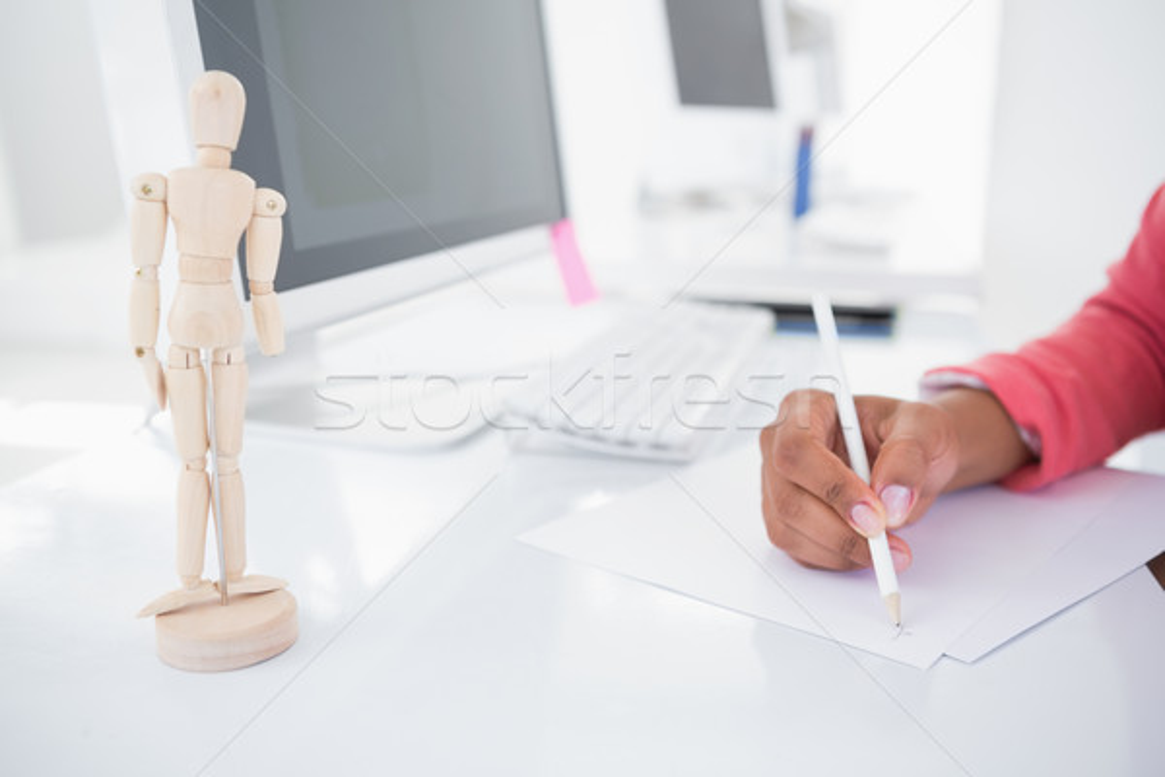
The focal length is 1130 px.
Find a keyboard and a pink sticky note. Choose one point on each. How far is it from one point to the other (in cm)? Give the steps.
Keyboard: pixel (649, 383), depth ≈ 77.6 cm
Pink sticky note: pixel (571, 263), depth ≈ 96.6 cm
Difference across the image ≈ 11.7 cm
Depth difference = 96.6 - 77.6 = 19.0 cm
Distance = √(difference across the image² + depth difference²) = √(11.7² + 19.0²) = 22.3 cm
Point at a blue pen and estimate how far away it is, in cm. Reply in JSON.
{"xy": [802, 171], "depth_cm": 153.7}
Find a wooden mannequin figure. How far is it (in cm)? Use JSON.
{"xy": [218, 405], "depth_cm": 49.7}
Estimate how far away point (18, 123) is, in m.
0.831
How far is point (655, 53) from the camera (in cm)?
154.1
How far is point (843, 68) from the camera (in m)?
1.747
